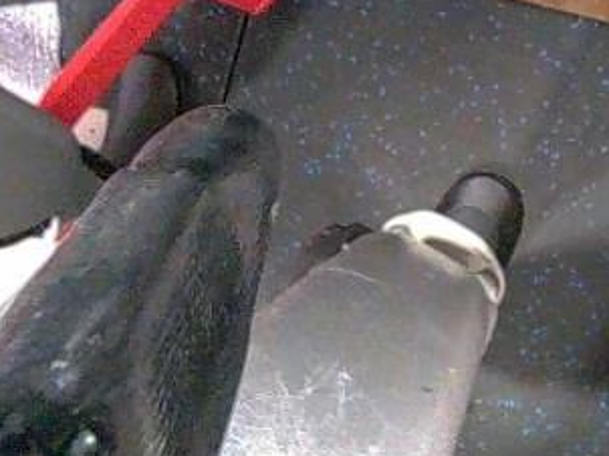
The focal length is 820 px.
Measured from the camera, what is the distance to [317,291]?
0.749ft

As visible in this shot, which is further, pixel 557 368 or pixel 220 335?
pixel 557 368

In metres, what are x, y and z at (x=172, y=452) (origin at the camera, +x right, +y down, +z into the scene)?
(-0.010, 0.017, 0.069)

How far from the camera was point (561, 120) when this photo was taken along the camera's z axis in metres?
0.623

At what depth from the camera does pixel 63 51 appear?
0.757 m

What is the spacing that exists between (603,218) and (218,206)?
0.598m

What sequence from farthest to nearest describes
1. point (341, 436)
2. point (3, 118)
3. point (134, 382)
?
point (3, 118)
point (341, 436)
point (134, 382)

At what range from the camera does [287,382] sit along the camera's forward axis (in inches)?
7.23

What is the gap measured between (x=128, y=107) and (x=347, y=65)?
0.633 feet

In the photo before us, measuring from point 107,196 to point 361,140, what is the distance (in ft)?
1.999

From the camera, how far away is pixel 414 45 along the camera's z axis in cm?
65.4

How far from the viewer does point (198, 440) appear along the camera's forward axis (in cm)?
7.4

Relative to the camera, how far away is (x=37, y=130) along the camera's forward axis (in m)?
0.513

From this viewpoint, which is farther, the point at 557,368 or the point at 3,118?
the point at 557,368

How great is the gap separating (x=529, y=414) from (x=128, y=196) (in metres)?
0.647

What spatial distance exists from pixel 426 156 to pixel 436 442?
485 millimetres

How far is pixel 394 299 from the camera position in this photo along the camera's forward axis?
238mm

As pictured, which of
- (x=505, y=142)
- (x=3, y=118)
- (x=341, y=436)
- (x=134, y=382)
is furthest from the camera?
(x=505, y=142)

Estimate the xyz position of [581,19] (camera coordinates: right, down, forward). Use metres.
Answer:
(0.219, -0.165, 0.611)

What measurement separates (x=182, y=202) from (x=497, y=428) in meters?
0.654

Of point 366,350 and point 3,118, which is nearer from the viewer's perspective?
point 366,350

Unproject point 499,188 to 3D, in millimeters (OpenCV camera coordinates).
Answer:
(154, -31, 634)

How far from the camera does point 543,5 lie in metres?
0.676
